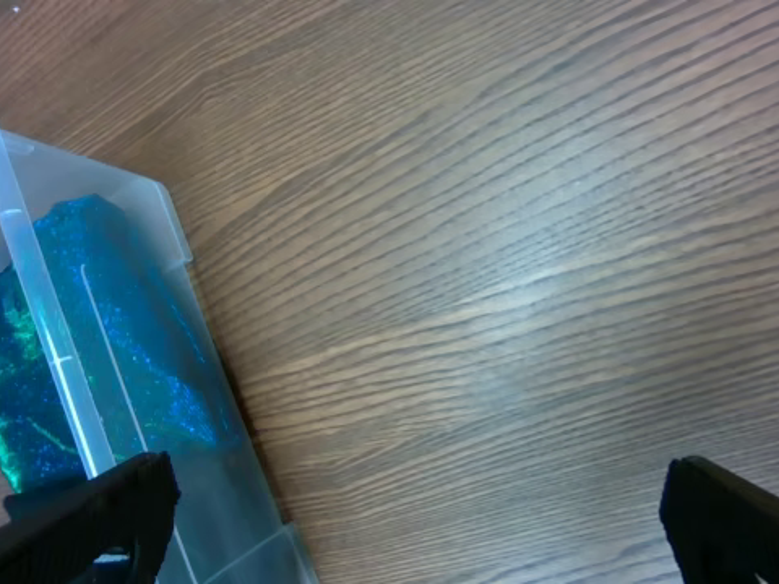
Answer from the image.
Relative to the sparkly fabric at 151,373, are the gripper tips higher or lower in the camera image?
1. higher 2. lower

2

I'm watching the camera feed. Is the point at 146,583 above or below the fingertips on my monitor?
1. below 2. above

1

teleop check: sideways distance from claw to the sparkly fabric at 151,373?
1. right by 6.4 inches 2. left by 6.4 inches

2

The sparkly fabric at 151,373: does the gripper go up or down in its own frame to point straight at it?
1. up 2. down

2

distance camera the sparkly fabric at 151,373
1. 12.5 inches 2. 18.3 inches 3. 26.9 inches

1

